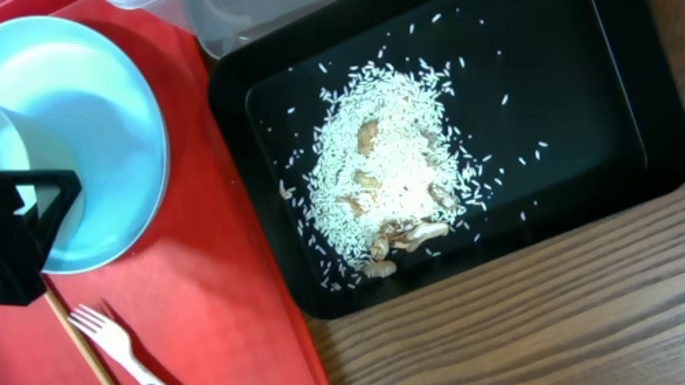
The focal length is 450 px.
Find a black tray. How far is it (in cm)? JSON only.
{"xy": [578, 67], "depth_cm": 29.6}
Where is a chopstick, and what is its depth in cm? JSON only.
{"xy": [60, 313], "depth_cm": 36.0}
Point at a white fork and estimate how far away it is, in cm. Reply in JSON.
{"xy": [93, 324], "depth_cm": 35.7}
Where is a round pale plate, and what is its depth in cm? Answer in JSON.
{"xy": [39, 66], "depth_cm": 33.0}
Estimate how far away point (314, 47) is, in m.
0.30
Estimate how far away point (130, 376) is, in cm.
36.4
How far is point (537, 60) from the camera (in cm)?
29.8
